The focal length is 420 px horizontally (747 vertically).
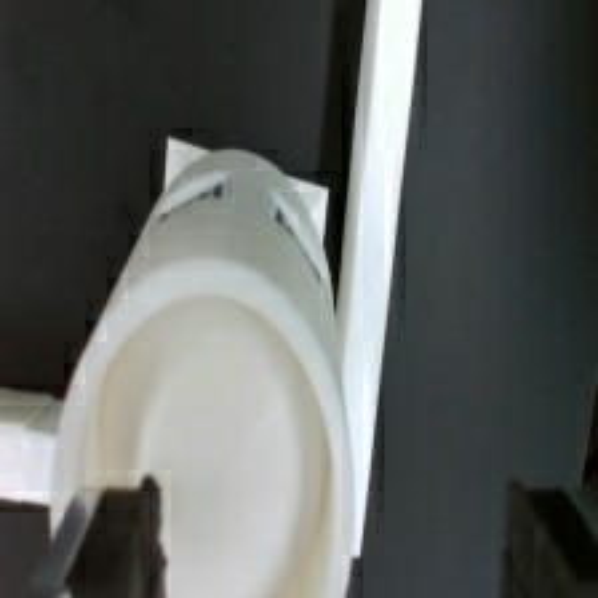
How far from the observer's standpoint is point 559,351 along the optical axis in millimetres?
263

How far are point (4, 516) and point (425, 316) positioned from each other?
246 millimetres

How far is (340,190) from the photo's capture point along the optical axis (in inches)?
9.39

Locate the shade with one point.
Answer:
[228, 375]

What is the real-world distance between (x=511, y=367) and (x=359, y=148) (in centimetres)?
12.6

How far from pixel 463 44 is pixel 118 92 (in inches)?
7.44

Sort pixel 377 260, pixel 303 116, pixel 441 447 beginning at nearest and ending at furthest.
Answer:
pixel 377 260
pixel 303 116
pixel 441 447

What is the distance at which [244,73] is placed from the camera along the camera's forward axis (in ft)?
0.74

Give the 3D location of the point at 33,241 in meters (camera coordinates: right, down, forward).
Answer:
(-0.141, -0.016, 0.222)

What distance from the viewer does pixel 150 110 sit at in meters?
0.22

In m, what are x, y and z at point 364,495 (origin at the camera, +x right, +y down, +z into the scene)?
(0.033, 0.061, 0.227)

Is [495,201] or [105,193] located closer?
[105,193]

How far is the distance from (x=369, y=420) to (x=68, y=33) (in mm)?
191

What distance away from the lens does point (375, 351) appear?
0.22 metres

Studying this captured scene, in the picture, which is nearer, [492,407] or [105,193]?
[105,193]

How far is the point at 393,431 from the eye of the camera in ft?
0.83

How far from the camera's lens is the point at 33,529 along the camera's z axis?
0.23 m

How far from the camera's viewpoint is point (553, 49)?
24.7 centimetres
